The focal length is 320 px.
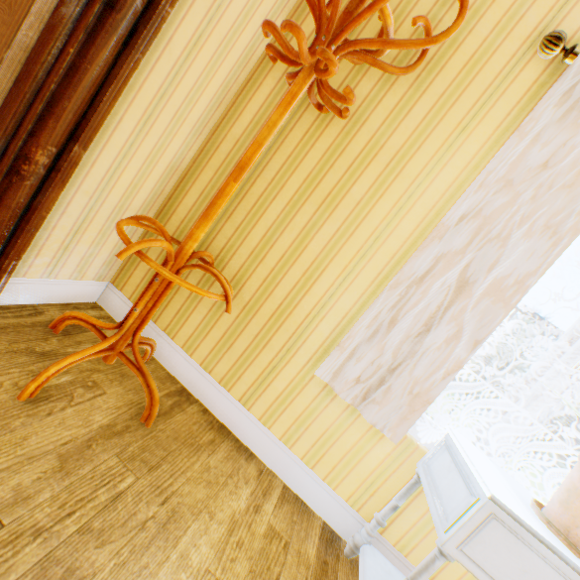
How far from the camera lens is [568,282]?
2136 inches

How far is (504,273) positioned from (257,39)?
1.76 m

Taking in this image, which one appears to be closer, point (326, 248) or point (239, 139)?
point (326, 248)

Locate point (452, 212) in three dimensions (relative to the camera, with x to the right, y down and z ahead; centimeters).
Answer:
(77, -37, 151)

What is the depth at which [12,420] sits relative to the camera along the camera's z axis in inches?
44.5

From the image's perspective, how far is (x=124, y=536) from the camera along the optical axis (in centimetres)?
105

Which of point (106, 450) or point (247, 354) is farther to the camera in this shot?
point (247, 354)

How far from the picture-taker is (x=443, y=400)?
4584 cm

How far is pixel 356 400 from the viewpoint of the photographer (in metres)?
1.61

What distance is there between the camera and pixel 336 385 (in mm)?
1634

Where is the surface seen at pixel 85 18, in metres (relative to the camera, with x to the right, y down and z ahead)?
(-0.71, -0.95, 1.12)

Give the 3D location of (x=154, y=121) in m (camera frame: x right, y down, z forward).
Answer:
(-0.67, -0.83, 1.58)

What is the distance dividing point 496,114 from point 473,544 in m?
1.83

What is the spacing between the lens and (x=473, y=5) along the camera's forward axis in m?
1.60

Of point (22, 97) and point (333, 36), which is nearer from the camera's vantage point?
point (22, 97)

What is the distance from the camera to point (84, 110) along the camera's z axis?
1260 millimetres

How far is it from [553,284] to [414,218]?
2779 inches

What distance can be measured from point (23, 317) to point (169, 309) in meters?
0.70

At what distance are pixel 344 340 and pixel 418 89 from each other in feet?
4.44

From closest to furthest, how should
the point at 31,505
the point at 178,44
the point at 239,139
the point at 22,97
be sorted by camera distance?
1. the point at 31,505
2. the point at 22,97
3. the point at 178,44
4. the point at 239,139

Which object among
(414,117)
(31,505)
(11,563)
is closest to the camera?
(11,563)

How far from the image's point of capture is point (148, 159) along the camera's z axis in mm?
1695

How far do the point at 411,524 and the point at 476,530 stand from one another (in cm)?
79
